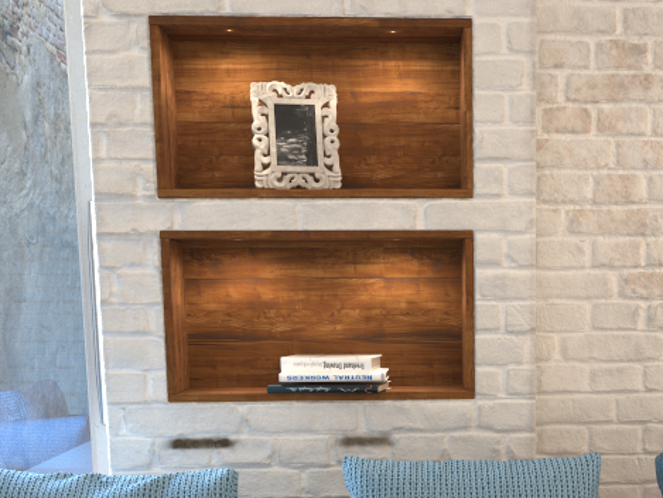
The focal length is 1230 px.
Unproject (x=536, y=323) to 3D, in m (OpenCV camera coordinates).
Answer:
(0.48, 0.17, 2.94)

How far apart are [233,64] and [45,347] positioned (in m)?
0.81

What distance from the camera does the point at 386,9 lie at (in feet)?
9.20

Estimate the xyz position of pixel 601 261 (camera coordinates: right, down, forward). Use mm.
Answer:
(637, 22, 2934)

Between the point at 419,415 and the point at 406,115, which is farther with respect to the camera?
the point at 406,115

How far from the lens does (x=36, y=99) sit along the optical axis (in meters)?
3.11

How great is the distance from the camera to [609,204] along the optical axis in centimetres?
294

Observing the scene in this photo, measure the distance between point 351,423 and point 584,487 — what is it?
0.61 m

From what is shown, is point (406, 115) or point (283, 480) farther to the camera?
point (406, 115)

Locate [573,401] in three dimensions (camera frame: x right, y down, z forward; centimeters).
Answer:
(58, 35, 292)

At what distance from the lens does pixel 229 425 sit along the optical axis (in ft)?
9.15

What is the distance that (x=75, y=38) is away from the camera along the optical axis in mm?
3052

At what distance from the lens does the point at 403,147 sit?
297 centimetres

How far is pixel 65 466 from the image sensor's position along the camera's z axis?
3080 millimetres

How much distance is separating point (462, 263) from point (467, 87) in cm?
38

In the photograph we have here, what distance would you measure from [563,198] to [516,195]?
0.71ft

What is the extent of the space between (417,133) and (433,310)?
1.32 feet

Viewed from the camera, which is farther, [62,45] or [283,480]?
[62,45]

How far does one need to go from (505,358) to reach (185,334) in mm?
752

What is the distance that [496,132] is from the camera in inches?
110

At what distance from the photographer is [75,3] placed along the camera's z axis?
3.05m
